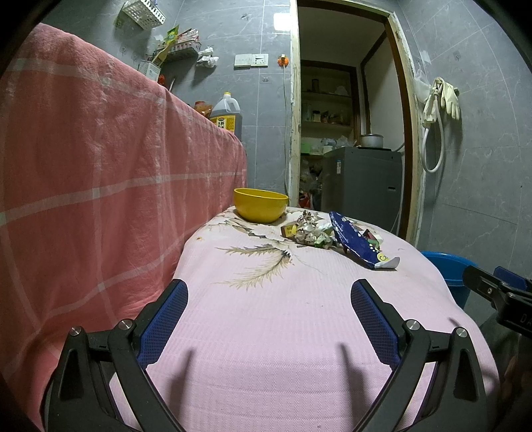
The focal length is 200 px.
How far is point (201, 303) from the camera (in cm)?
17.3
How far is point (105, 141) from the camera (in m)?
0.134
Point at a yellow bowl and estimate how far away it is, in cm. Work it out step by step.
Pixel: (257, 206)
Edges: (234, 202), (284, 209)
Size in the image = sqrt((284 - 234)**2 + (209 - 202)**2) = 50 px
Real size ~ 12.0 cm
Distance from the camera = focal length * real size / size in the image = 200 * 12.0 / 50 = 48.0 cm
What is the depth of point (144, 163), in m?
0.203
